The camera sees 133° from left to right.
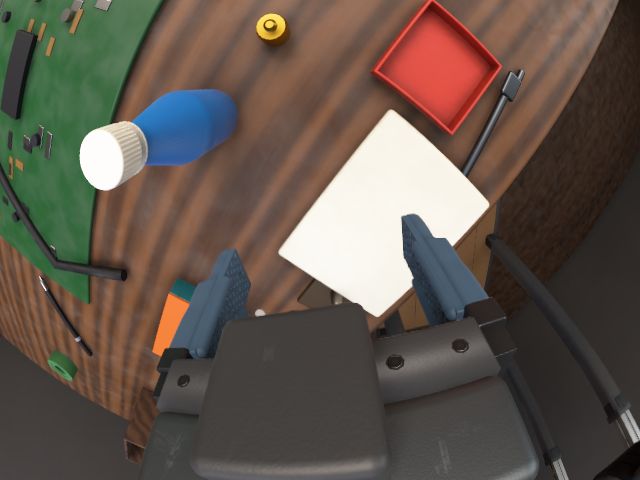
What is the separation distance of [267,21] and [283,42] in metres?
0.031

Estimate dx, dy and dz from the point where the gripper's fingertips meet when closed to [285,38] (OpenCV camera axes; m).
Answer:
(-0.028, -0.166, 0.018)

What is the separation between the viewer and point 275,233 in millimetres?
281

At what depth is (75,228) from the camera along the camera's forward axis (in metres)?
0.259

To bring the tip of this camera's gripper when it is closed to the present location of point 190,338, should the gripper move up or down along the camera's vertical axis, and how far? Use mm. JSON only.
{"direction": "down", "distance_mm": 32}

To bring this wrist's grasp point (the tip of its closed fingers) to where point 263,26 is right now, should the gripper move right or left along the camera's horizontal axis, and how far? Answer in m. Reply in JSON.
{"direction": "left", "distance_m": 0.042}

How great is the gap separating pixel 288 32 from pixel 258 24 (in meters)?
0.025

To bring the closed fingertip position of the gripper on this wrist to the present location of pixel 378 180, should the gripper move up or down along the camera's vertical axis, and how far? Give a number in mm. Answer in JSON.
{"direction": "up", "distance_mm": 61}

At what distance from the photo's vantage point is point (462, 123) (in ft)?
0.734

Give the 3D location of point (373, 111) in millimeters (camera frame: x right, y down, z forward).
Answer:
(47, -113, 221)

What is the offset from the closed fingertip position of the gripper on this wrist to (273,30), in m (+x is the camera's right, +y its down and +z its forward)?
(-0.035, -0.161, 0.002)

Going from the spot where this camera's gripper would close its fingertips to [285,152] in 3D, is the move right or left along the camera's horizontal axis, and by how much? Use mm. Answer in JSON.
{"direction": "left", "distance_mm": 32}

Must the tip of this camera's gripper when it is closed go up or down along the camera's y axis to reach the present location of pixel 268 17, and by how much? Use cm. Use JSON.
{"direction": "up", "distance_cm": 17.3}

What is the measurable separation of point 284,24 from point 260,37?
0.83 inches

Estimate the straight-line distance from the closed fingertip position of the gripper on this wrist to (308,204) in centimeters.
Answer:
11.6

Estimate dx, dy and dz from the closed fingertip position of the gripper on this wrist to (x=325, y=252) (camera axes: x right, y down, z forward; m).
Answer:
(0.005, 0.005, 0.118)

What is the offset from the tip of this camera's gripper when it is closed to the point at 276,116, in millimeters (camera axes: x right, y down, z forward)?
(-38, -115, 63)

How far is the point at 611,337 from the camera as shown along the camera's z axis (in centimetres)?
79.6

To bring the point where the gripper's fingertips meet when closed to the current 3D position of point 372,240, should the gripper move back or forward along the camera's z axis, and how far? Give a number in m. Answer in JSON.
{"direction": "forward", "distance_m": 0.108}

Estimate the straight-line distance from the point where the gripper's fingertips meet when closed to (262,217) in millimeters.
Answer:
131
